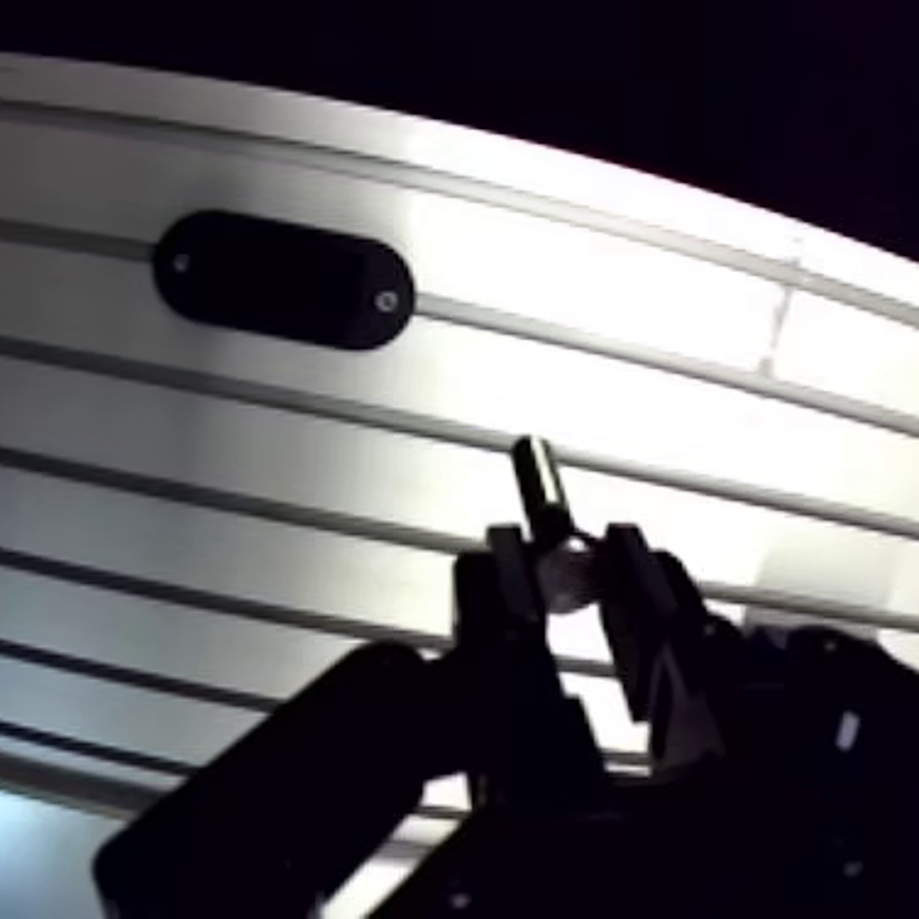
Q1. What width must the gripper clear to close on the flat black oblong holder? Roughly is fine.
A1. about 45 millimetres

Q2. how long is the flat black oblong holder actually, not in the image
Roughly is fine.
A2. about 107 millimetres

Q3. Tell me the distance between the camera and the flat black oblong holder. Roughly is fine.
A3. about 359 millimetres

